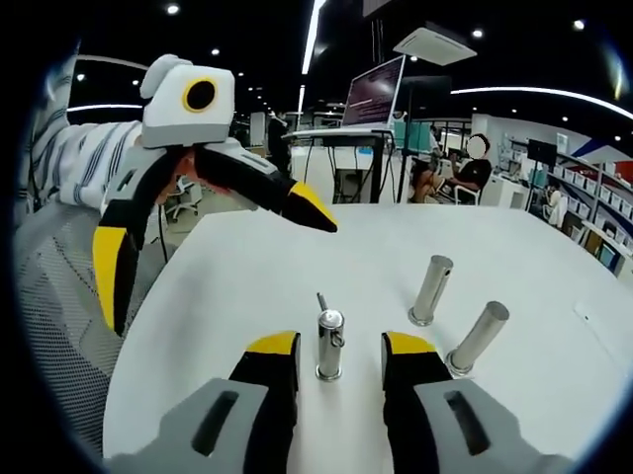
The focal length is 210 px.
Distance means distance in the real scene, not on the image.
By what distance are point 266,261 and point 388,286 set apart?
15.0cm

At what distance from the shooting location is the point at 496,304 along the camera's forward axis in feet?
0.32

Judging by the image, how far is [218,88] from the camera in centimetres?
10.3

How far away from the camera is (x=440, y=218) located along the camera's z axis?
420mm

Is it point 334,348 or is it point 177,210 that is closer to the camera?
point 334,348

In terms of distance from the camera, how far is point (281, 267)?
245 mm

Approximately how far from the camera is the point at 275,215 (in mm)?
393

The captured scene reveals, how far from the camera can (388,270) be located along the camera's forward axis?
245 millimetres

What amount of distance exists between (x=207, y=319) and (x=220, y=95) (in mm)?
191

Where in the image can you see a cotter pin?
(320, 302)

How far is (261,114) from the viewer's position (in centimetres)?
445.7

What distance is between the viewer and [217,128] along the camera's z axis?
0.13 meters

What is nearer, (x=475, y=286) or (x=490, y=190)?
(x=475, y=286)

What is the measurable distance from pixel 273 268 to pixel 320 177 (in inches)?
68.90

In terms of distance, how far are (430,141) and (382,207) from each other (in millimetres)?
1408

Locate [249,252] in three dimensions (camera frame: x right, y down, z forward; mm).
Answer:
(-110, 15, 272)

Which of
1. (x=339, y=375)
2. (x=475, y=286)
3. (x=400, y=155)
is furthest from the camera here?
(x=400, y=155)

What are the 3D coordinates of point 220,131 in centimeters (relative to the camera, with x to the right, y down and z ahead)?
(-8.8, -8.8, 13.4)
